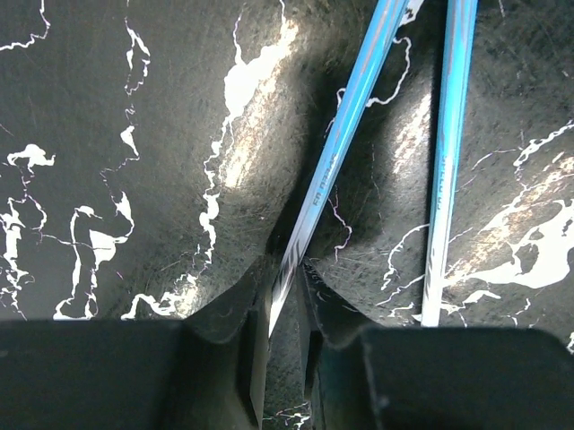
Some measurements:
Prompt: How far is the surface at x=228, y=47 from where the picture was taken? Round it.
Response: about 0.11 meters

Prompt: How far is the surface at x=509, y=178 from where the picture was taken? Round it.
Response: about 0.12 meters

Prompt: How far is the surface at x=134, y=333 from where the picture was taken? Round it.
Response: about 0.03 meters

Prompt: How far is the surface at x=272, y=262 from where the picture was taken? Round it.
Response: about 0.15 meters

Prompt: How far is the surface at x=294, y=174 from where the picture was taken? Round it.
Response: about 0.13 meters

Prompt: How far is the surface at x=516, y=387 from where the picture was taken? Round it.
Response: about 0.03 meters

